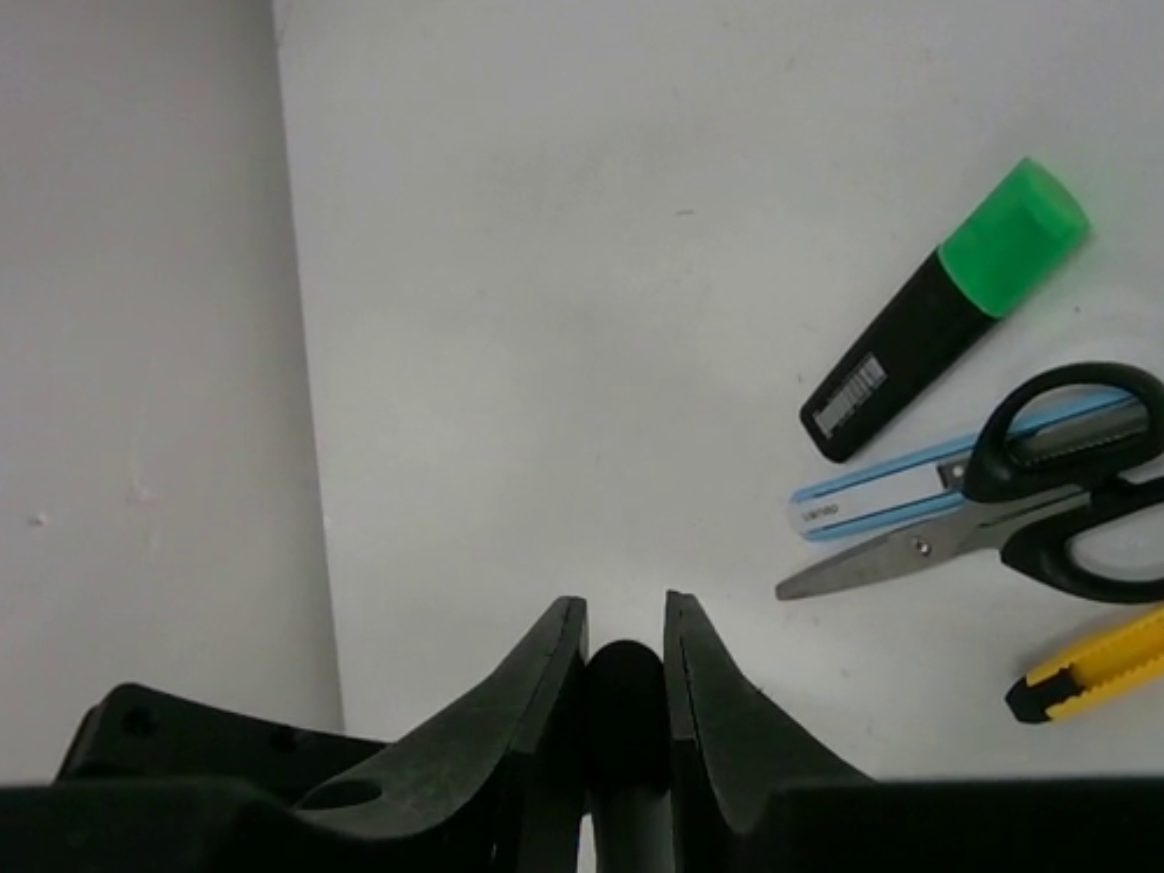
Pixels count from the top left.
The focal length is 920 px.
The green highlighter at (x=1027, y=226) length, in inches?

~4.1 in

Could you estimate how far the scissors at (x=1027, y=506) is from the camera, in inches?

~9.7 in

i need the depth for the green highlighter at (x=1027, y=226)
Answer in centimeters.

~23.1 cm

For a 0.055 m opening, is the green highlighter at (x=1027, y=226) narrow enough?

Yes

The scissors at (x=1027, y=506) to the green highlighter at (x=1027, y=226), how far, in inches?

~2.9 in

